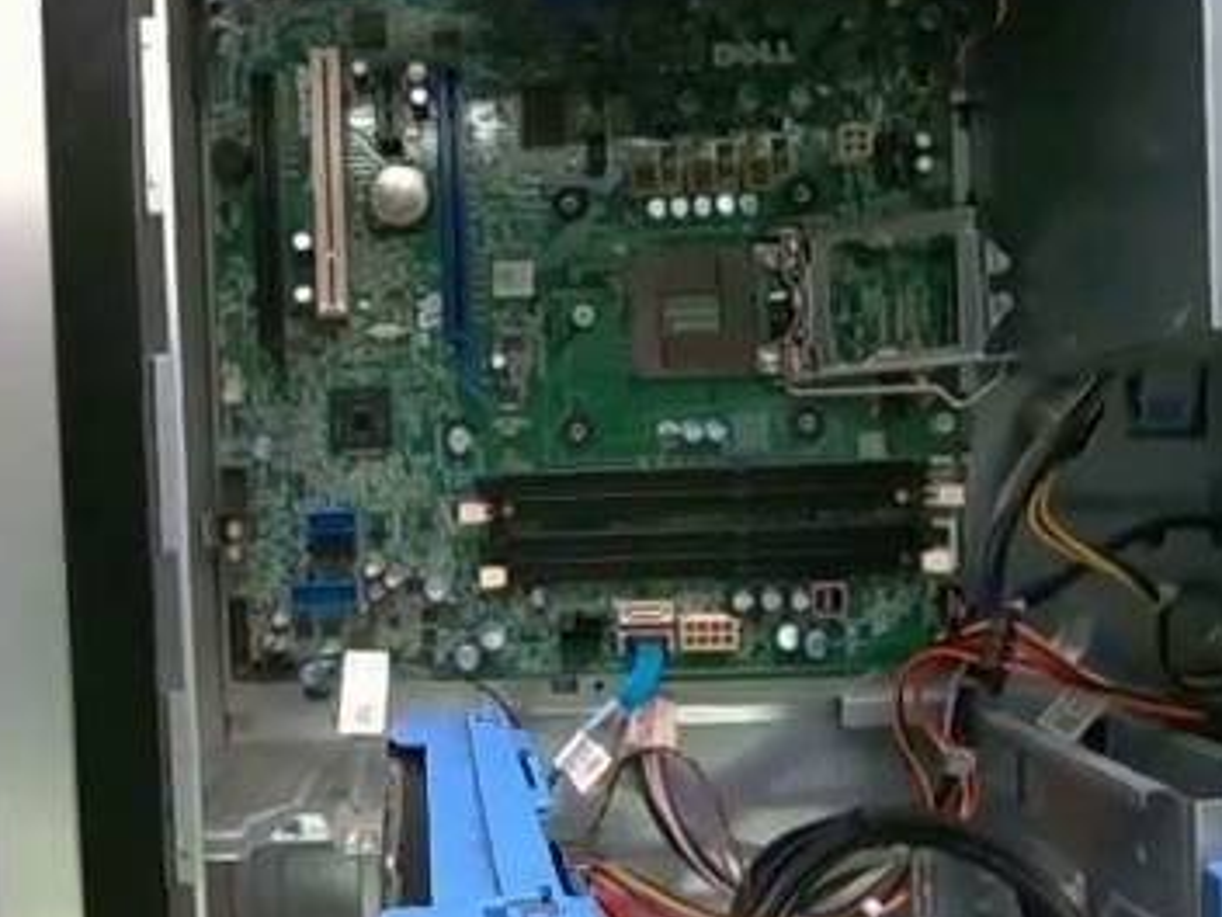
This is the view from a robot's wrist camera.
Input: Can you estimate how wide the green motherboard actually is? Round it. Don't use digits.
Output: Twenty-five centimetres.
Input: How far from the camera would you say the green motherboard is? Round it. Don't use digits.
Output: Forty-five centimetres.
